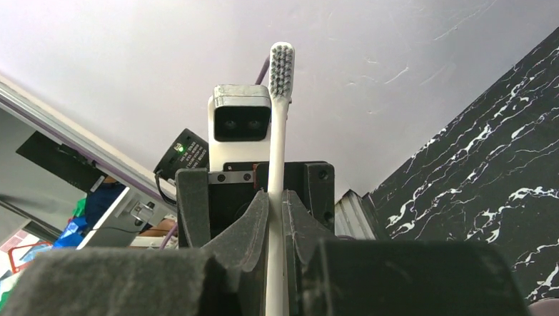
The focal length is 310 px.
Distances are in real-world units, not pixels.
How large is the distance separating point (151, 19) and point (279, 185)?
0.602 m

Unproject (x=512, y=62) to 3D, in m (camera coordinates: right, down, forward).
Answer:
(0.478, -0.197, 0.626)

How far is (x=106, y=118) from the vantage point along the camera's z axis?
69.2 cm

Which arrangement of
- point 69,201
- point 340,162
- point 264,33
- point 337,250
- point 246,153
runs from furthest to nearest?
point 69,201
point 340,162
point 264,33
point 246,153
point 337,250

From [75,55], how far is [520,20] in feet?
2.988

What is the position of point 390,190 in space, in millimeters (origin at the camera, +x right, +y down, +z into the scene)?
(245, 71, 680)

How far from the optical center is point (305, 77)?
66.7 centimetres

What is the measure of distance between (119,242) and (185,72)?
1.783 feet

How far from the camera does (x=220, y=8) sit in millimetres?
603

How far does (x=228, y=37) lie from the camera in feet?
2.052

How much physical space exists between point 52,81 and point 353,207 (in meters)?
0.728

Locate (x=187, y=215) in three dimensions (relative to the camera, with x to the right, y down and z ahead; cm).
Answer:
(-6.0, 3.8, 20.2)

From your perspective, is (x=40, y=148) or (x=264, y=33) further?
(x=40, y=148)

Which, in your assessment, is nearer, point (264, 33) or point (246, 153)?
point (246, 153)

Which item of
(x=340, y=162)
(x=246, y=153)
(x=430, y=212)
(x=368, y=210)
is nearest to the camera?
(x=246, y=153)

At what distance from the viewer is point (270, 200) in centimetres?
13.6

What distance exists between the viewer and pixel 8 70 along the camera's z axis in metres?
0.643

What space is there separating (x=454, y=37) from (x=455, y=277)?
74.1 cm

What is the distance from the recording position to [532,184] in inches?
17.33

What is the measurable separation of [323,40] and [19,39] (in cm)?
61.2

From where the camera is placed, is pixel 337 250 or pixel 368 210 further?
pixel 368 210

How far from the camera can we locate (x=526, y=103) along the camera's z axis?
0.534 meters

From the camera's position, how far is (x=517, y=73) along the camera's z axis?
59.4 cm
